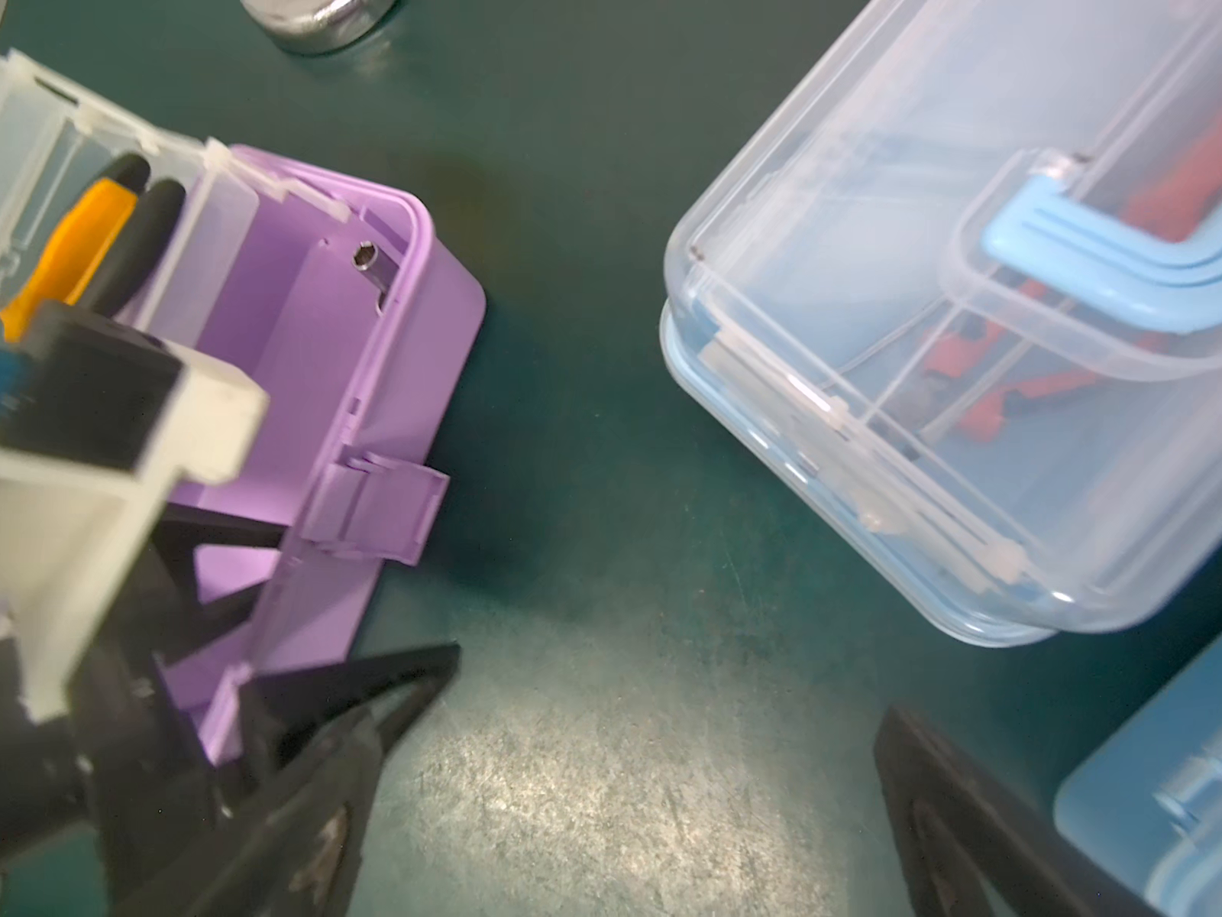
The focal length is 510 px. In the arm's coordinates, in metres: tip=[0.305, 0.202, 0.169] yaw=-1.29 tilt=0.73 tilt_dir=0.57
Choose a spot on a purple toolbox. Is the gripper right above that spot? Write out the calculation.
Purple toolbox: at (349, 310)
Going straight down, the gripper lands at: (690, 647)
Offset right in the image ≈ -0.211 m
Offset up in the image ≈ 0.183 m
Image right, in the arm's axes = (cos(yaw), sin(yaw)) = (cos(-1.29), sin(-1.29)) = (0.277, -0.961)
Image up, in the arm's axes = (-sin(yaw), cos(yaw)) = (0.961, 0.277)
Move = offset right × image right + offset up × image up = -0.211 × (0.277, -0.961) + 0.183 × (0.961, 0.277) = (0.117, 0.253) m
Goal = tip + move = (0.305, 0.202) + (0.117, 0.253) = (0.422, 0.455) m
Length of the move = √(0.117² + 0.253²) = 0.279 m
Lined up (within 0.02 m)? 0.279 ≥ 0.02, so no
